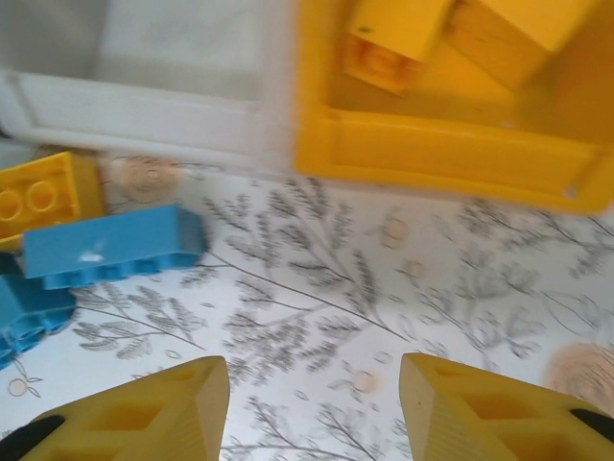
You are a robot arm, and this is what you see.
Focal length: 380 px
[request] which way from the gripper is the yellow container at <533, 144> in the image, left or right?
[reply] right
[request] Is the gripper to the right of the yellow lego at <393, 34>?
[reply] No
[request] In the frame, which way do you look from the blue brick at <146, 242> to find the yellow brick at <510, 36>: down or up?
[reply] up
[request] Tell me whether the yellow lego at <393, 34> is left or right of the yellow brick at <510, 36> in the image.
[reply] left
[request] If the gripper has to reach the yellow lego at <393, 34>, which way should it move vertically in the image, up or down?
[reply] up
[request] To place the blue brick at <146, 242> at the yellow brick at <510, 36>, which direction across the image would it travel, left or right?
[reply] right
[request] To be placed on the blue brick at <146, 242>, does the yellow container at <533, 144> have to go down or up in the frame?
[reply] down
